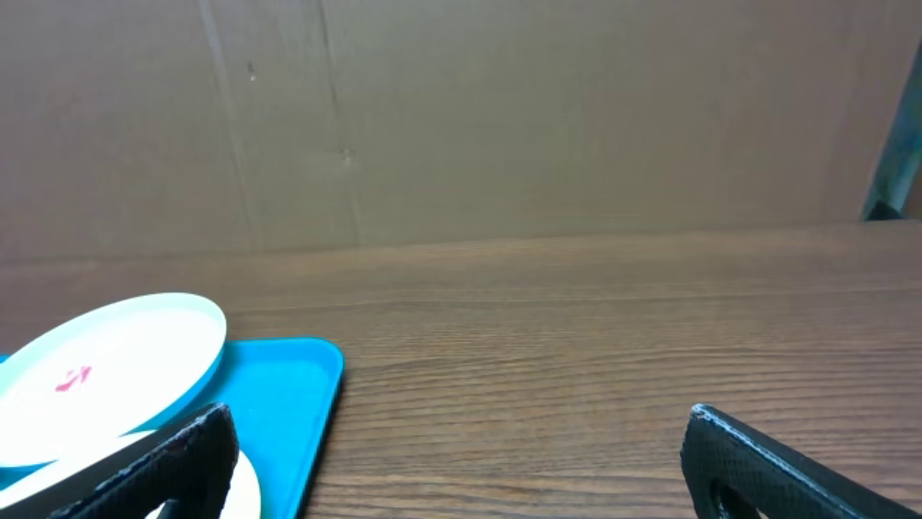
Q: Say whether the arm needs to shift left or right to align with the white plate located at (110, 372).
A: left
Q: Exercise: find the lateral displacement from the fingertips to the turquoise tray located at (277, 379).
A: 0.15 m left
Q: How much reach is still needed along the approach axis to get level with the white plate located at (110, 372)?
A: approx. 0.25 m
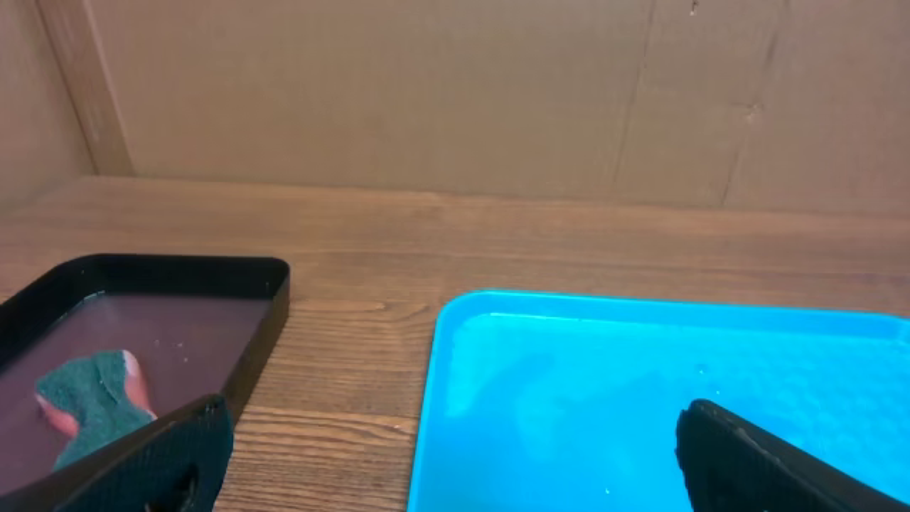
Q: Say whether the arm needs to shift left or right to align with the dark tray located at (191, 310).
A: left
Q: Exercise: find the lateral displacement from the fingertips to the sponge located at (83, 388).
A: 0.22 m left
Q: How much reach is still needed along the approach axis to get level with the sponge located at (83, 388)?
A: approx. 0.14 m
